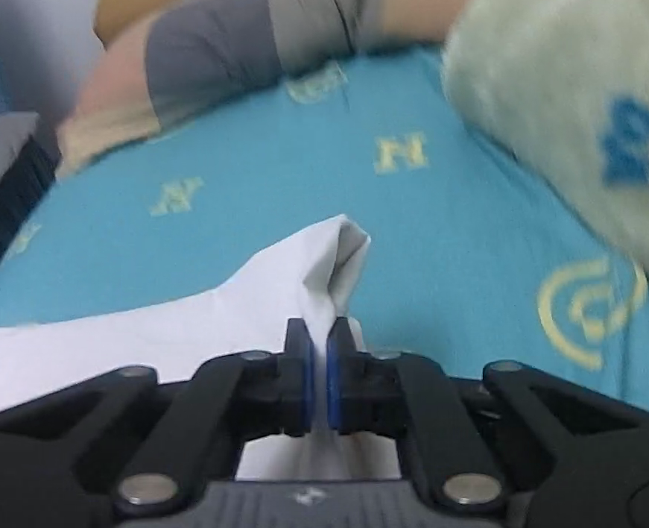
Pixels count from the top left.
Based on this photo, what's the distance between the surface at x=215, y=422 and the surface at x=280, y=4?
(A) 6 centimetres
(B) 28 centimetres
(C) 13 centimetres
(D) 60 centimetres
D
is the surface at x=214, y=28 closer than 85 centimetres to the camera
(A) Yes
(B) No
A
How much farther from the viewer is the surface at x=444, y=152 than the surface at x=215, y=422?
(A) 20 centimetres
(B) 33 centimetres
B
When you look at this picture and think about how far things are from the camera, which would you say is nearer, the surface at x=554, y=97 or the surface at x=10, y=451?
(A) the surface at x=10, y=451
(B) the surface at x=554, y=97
A
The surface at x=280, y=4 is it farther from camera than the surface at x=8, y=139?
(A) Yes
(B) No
B
